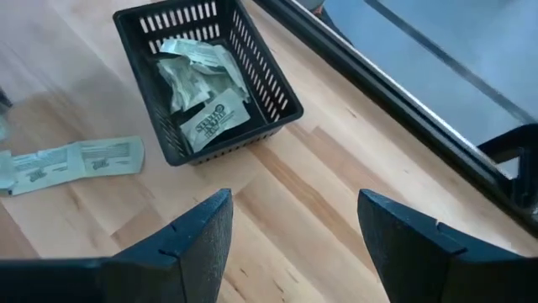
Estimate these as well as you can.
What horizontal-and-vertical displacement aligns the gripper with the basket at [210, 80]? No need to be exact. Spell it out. Seven centimetres left / three centimetres up
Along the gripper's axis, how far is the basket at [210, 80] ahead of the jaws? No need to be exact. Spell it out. Seventeen centimetres
